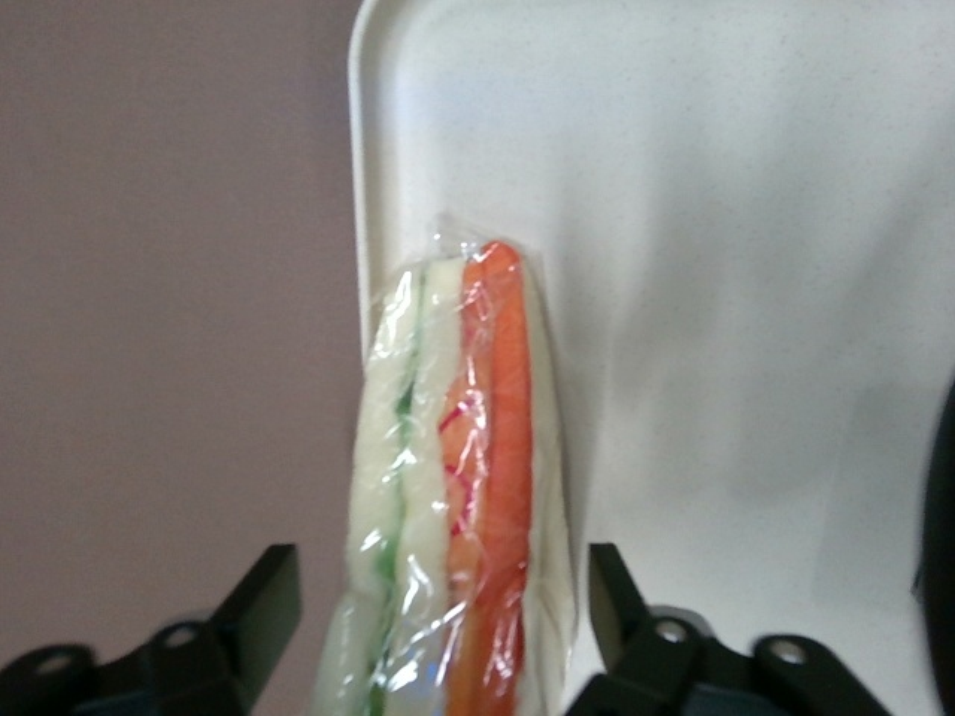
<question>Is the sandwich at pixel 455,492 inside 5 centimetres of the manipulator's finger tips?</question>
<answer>yep</answer>
